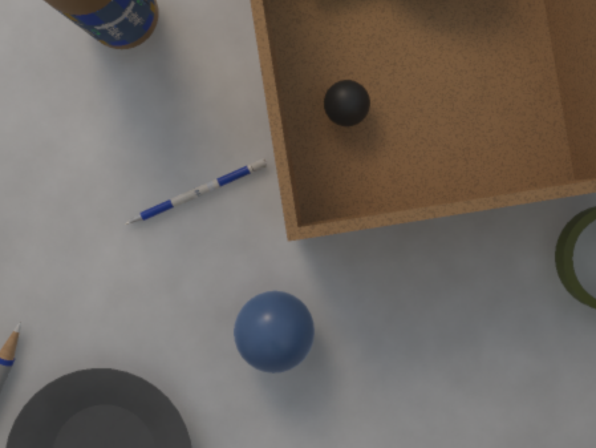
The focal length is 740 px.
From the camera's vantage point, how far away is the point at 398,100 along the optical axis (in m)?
0.640

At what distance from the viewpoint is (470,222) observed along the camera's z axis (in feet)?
2.110

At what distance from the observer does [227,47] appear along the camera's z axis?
0.647 metres

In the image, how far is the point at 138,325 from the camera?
655mm

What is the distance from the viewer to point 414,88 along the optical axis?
2.097 ft

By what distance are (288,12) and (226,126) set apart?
0.115 metres

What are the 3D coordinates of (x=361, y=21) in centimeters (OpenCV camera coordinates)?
(5.6, -17.8, 63.9)

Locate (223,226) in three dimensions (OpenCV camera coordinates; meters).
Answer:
(-0.065, 0.002, 0.650)

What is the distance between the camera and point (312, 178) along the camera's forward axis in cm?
64.4

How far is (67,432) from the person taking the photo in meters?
0.655

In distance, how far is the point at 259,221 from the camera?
2.130ft

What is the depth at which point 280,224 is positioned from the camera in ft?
2.128

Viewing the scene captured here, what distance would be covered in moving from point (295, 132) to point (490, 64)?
18.2cm

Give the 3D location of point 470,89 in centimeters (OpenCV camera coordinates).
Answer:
(15.2, -11.8, 63.7)
